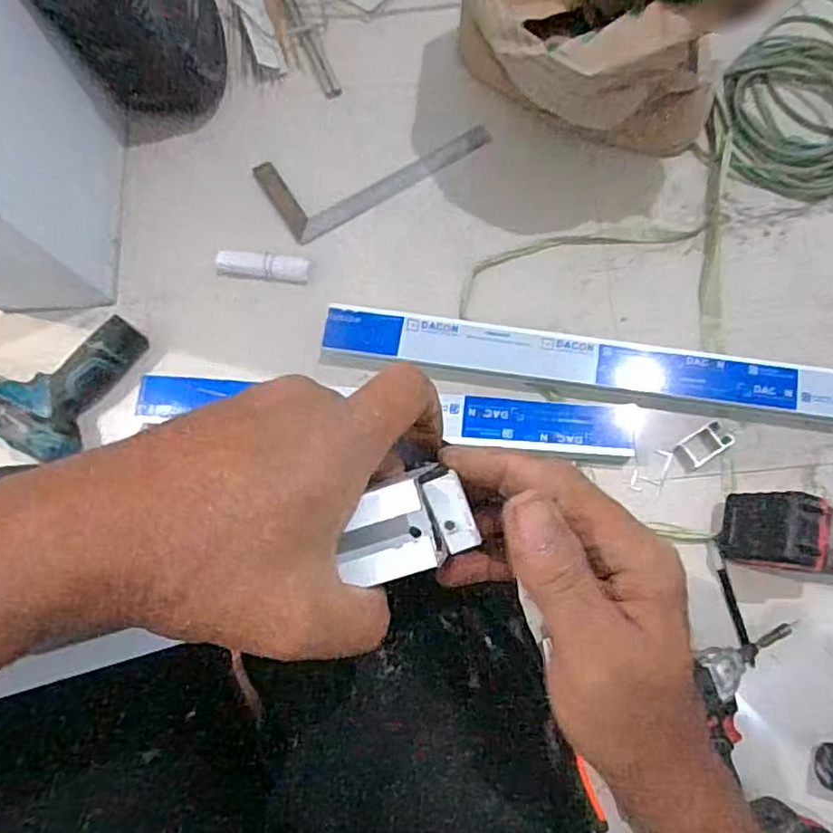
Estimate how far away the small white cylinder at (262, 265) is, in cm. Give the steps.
Edge pixels: (214, 261), (309, 271)
True size ≈ 12.3 cm
Apparent size = √((309 − 214)² + (271 − 261)²) = 96 px
Focal length ≈ 630 px
Depth = focal length × true size ÷ apparent size = 630 × 12.3 ÷ 96 = 80.7 cm
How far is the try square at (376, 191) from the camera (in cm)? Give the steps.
Edge pixels: (254, 178), (491, 137)
True size ≈ 33.1 cm
Apparent size = √((491 − 254)² + (178 − 137)²) = 241 px
Depth = focal length × true size ÷ apparent size = 630 × 33.1 ÷ 241 = 86.5 cm
